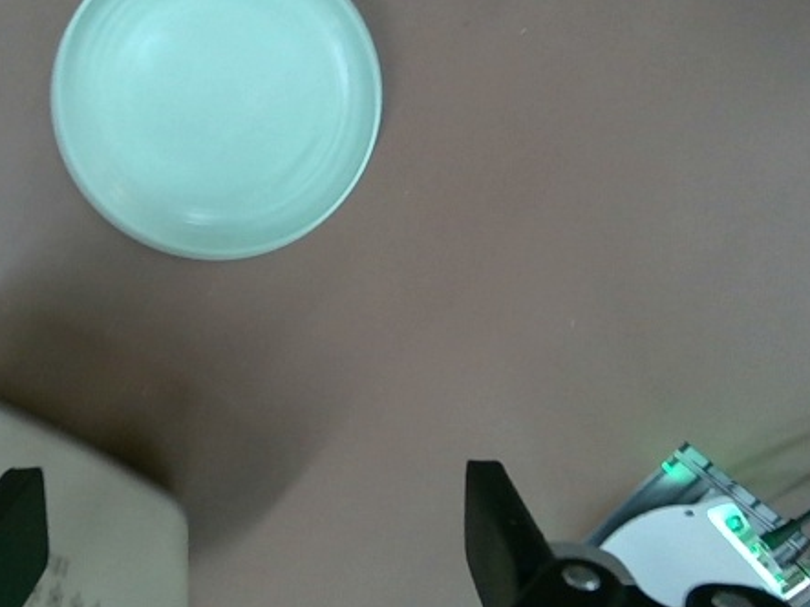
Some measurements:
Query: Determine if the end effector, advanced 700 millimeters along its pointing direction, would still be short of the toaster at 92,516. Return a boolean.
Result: false
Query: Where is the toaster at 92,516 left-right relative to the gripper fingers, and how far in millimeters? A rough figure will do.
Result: Around 129 millimeters left.
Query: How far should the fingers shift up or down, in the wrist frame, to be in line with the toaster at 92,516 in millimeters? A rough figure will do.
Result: Approximately 162 millimeters down.
